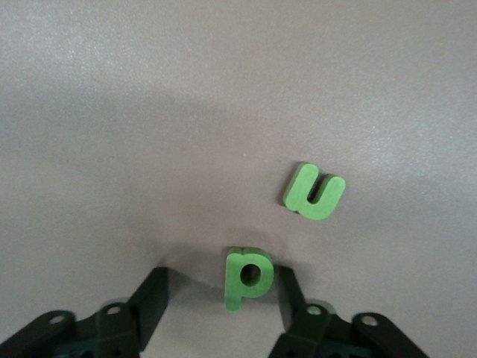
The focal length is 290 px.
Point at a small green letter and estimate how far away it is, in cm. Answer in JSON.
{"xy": [242, 283], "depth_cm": 14.3}
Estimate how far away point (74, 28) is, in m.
0.132
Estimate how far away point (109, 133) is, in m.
0.140
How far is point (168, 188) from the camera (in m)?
0.144
